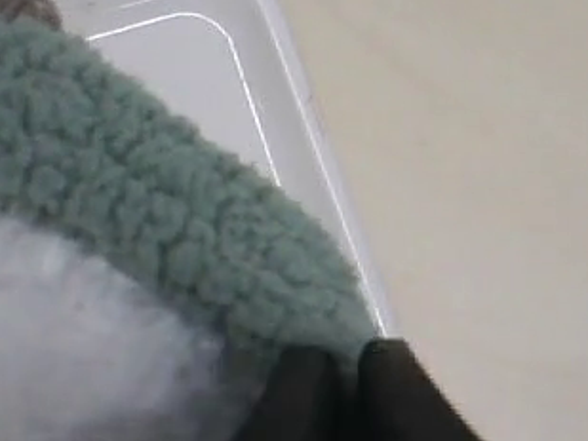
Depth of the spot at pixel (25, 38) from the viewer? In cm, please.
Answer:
13.5 cm
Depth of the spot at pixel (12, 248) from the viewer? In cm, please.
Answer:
12.9 cm
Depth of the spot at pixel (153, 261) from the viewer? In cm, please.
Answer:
12.7 cm
